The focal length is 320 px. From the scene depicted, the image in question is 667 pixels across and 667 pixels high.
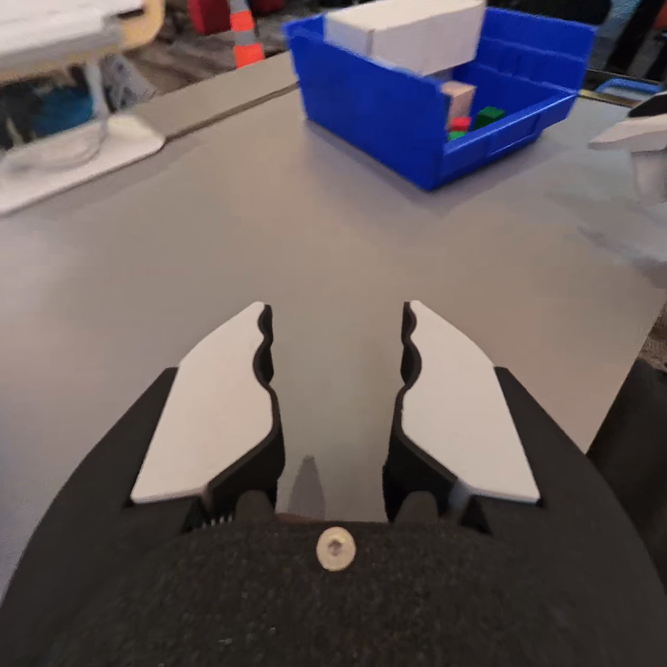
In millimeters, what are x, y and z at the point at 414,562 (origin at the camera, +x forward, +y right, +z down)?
(48, 12, 34)

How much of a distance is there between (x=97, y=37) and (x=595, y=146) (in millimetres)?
480

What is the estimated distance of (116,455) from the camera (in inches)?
2.69

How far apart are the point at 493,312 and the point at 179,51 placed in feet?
13.828

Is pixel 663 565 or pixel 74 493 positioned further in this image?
pixel 663 565

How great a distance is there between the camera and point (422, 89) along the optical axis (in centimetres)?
26.7

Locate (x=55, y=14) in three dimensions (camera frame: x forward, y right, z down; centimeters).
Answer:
(31.1, -27.1, -31.3)

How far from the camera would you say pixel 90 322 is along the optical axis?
0.272 m

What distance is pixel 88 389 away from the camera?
235 millimetres

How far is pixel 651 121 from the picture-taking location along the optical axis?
21.5cm

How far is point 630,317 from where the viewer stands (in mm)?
232

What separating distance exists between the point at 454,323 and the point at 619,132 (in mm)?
188

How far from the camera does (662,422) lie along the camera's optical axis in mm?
263

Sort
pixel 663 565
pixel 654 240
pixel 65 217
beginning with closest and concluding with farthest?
1. pixel 663 565
2. pixel 654 240
3. pixel 65 217

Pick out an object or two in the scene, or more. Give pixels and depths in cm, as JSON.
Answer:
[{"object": "orange cone", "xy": [243, 19], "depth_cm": 150.1}, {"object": "bin", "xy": [372, 113], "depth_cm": 34.2}]

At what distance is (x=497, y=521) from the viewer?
0.184 ft

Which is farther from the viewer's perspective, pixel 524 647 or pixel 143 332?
pixel 143 332

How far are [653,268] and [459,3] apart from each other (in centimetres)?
36.2
